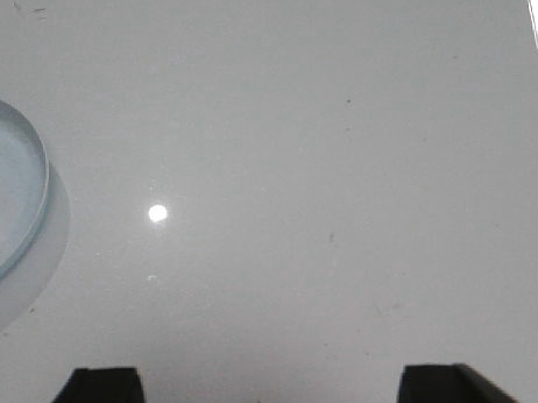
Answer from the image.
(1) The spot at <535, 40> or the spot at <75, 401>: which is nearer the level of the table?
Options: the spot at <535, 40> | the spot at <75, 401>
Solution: the spot at <535, 40>
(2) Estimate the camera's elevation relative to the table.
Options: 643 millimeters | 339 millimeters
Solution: 339 millimeters
